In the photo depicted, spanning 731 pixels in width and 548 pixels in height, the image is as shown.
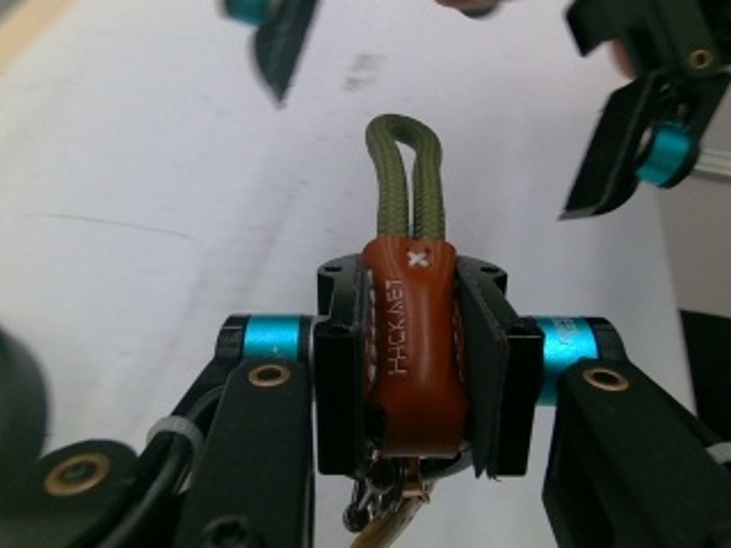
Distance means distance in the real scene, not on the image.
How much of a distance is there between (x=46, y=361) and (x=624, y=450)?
28.4cm

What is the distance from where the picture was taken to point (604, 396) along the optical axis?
0.07 m

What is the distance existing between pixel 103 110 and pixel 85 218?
0.353 feet

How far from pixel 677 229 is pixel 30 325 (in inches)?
36.57

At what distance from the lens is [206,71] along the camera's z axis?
39.7 cm

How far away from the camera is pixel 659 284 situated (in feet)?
0.92

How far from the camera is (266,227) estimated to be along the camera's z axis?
30.7 centimetres

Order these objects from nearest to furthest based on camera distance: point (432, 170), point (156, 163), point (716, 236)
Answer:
1. point (432, 170)
2. point (156, 163)
3. point (716, 236)

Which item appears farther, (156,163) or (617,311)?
(156,163)

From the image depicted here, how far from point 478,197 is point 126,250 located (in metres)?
0.22

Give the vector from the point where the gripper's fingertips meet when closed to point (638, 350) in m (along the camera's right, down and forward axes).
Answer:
(0.134, 0.032, 0.145)

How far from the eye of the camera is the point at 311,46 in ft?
1.36

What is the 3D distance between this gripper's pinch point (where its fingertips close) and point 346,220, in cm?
20.0

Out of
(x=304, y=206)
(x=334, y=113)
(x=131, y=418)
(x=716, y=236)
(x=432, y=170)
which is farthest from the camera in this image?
(x=716, y=236)

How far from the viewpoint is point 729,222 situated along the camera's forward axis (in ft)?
2.80

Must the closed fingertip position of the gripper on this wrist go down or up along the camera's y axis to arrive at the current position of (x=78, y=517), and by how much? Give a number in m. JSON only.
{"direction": "down", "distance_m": 0.017}

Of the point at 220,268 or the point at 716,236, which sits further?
the point at 716,236

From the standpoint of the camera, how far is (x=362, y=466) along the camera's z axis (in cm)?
8.4

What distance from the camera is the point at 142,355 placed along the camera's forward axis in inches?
10.24

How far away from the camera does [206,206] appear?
12.46 inches

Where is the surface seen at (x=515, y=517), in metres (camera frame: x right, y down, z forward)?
(0.065, 0.106, 0.216)

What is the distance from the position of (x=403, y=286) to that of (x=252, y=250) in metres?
0.22

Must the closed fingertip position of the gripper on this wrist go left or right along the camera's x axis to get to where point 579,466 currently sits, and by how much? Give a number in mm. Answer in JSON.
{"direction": "right", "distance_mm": 20}

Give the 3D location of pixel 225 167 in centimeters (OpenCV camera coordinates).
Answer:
(-9.6, -7.2, 33.6)

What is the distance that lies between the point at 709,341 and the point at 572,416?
0.43 meters

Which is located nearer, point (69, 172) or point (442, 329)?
point (442, 329)

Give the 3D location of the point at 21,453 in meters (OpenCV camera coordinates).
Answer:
(-0.153, 0.080, 0.217)
